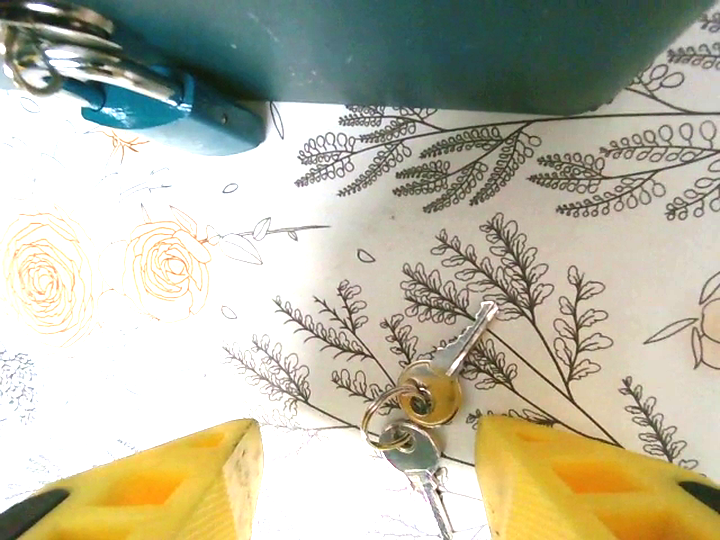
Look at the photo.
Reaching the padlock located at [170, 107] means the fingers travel 34 mm left, 65 mm up and 11 mm forward.
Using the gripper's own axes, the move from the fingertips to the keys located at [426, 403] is 13 mm right, 5 mm up and 4 mm forward.
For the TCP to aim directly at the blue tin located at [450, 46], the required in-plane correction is 11 mm right and 74 mm up.
